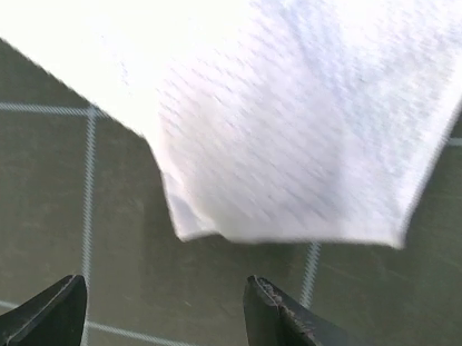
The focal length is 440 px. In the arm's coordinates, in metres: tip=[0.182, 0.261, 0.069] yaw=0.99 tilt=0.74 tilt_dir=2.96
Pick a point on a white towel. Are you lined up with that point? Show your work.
White towel: pixel (295, 99)
Spot straight below the gripper: (207, 254)
Gap right in the image ≈ 0.037 m
Gap up in the image ≈ 0.066 m
Image right, in the arm's axes = (cos(yaw), sin(yaw)) = (cos(0.99), sin(0.99)) = (0.549, 0.836)
Image up, in the arm's axes = (-sin(yaw), cos(yaw)) = (-0.836, 0.549)
Move = gap right × image right + gap up × image up = 0.037 × (0.549, 0.836) + 0.066 × (-0.836, 0.549) = (-0.035, 0.067) m
Target = tip + move = (0.182, 0.261) + (-0.035, 0.067) = (0.147, 0.328) m
Distance to move = √((-0.035)² + 0.067²) = 0.076 m
Lined up (within 0.02 m)? 0.076 ≥ 0.02, so no
